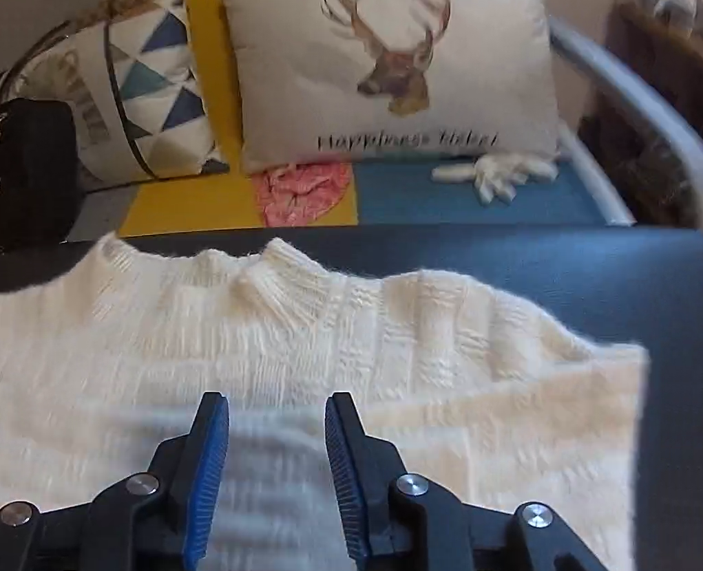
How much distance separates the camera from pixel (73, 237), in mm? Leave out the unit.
625
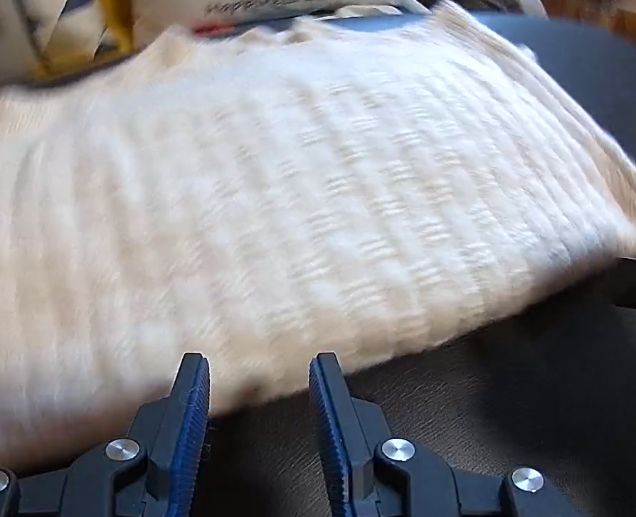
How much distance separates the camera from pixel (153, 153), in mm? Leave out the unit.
205
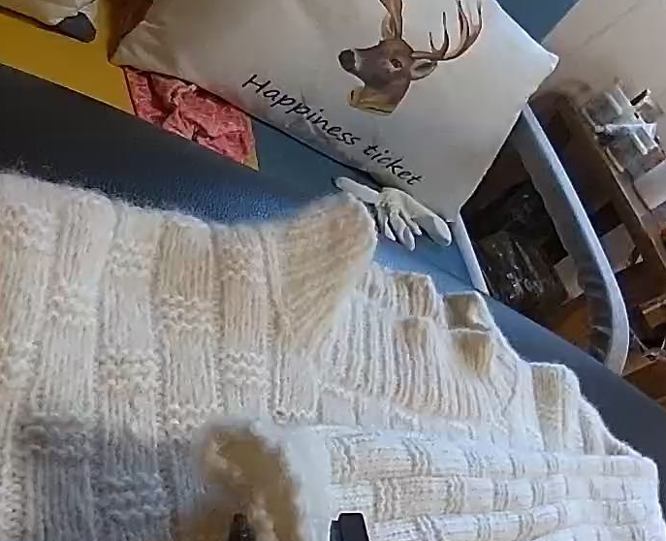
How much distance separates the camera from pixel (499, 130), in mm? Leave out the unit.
791
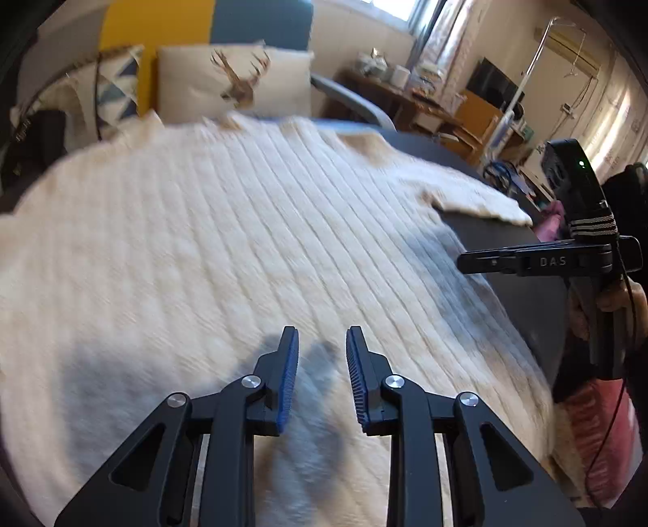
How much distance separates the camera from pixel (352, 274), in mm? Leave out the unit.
176
